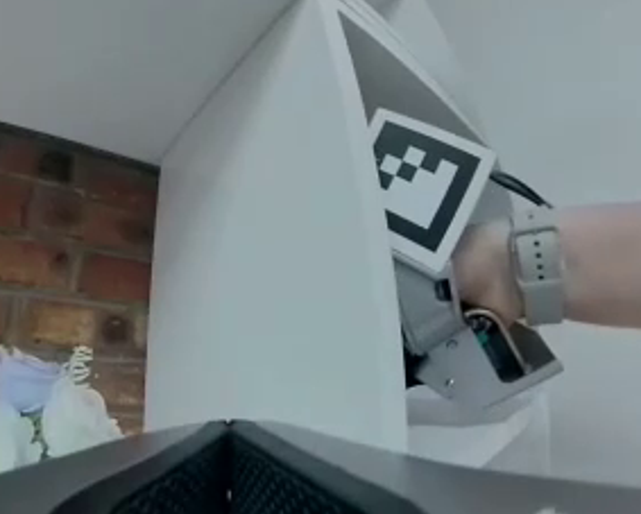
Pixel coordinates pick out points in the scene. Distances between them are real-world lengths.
(1) Measure how far pixel (69,463) and pixel (60,12) are from each other. Tell me briefly.
Solution: That's roughly 24.4 cm.
(2) what is distance of pixel (87,116) to the camera
Tell me briefly.
Solution: Looks like 24.0 cm.
(3) How far from the camera would you say pixel (166,469) is? Tell me briefly.
Solution: 6.8 cm, roughly.
(4) Assess if pixel (279,7) is at a larger distance from the camera than pixel (48,161). Write 1 for yes and 0 for no.
Solution: 0
